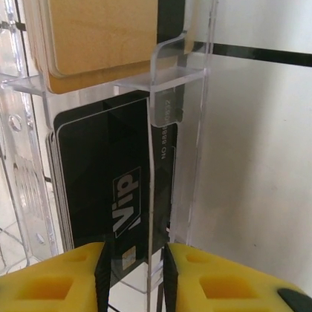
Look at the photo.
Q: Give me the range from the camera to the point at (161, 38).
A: 0.097 meters
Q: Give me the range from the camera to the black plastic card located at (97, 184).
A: 0.100 meters
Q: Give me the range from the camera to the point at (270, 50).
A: 0.098 meters
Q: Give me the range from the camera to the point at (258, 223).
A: 0.127 meters
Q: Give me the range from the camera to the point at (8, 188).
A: 0.242 meters
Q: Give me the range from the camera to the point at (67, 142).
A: 0.086 meters
